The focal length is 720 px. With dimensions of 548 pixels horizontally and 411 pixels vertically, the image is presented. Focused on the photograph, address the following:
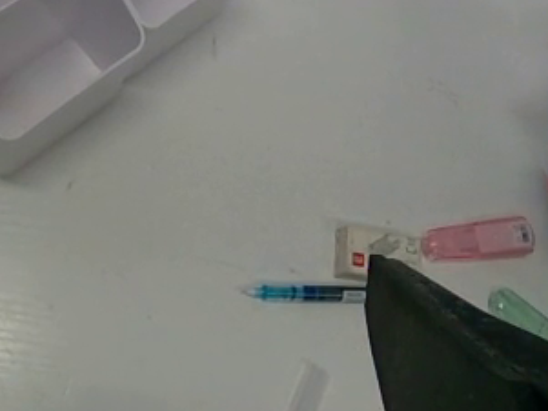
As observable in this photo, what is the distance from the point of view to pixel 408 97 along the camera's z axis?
507 mm

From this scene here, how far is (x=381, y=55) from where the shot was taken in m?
0.507

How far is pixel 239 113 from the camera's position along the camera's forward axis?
45.0 cm

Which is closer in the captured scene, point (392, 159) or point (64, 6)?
point (64, 6)

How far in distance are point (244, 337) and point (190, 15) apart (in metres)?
0.187

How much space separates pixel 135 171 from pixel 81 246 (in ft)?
0.181

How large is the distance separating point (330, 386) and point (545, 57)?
314 mm

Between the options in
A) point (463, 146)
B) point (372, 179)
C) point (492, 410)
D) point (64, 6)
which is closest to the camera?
point (492, 410)

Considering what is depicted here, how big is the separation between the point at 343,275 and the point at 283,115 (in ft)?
0.355

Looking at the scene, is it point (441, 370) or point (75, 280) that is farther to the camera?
point (75, 280)

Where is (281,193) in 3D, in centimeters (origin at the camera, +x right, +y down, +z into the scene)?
(0.4, -0.8, 44.8)

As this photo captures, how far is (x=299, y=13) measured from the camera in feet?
1.602

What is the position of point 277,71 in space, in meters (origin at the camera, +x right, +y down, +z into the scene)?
(0.002, -0.088, 0.469)

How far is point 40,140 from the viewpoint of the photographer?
1.199 feet

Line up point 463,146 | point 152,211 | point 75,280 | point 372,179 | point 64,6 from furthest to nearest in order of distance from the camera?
point 463,146
point 372,179
point 152,211
point 75,280
point 64,6

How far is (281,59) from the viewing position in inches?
18.62

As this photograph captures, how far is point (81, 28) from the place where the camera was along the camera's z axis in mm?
390

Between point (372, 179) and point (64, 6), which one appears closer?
point (64, 6)

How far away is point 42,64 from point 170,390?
0.194 meters

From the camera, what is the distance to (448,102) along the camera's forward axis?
1.704ft

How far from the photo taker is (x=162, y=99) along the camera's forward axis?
43.2 centimetres

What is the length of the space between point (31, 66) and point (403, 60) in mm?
260

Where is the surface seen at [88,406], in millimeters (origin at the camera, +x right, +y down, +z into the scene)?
(-98, 106, 370)
